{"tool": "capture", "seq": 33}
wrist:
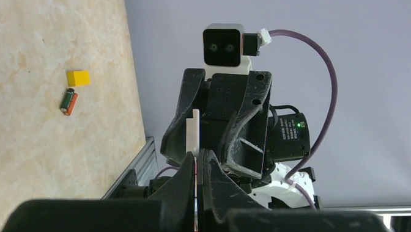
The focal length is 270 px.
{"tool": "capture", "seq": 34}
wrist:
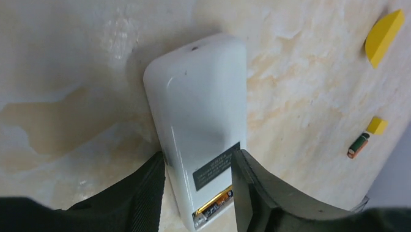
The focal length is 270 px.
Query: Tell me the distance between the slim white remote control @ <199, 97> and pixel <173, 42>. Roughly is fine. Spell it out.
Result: Twenty-eight millimetres
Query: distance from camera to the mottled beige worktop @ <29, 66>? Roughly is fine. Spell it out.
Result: Ninety-one millimetres
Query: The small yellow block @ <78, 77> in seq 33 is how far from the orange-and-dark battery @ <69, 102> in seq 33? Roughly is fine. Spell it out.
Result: Fifty-two millimetres
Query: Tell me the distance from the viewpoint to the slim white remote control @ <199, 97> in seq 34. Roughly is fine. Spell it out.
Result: One hundred twenty-five millimetres
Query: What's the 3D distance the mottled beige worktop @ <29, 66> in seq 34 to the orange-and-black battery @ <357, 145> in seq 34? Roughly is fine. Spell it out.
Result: Four hundred thirty millimetres
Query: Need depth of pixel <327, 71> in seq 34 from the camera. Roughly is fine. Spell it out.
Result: Two hundred thirty-eight millimetres
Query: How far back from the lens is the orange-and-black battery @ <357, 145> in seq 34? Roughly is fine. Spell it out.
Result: Four hundred millimetres
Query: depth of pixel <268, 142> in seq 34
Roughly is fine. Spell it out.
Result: Two hundred twenty-seven millimetres
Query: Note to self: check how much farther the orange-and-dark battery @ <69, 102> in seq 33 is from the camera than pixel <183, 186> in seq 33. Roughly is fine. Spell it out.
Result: Three hundred twenty-seven millimetres
